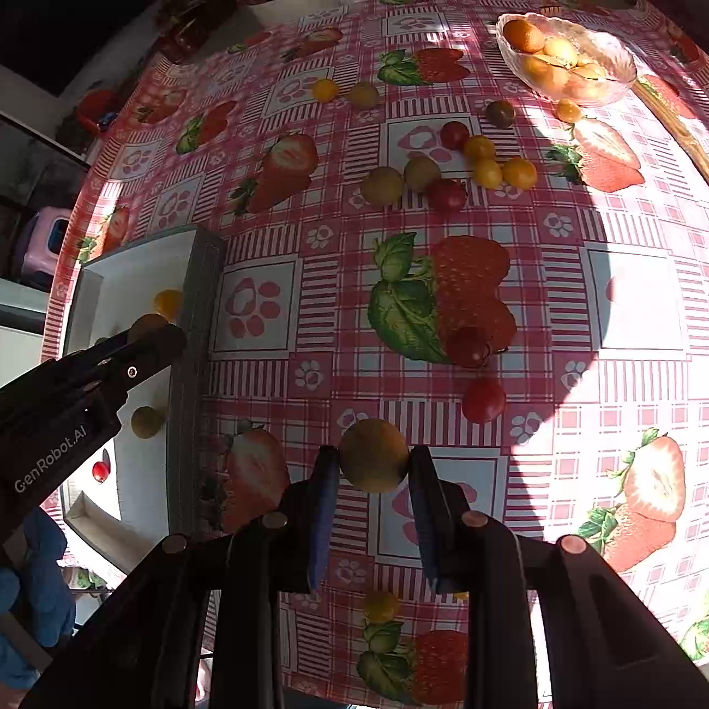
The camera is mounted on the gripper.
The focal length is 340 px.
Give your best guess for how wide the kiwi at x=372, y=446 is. Around 2.3 cm
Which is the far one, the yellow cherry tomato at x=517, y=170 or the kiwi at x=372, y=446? The yellow cherry tomato
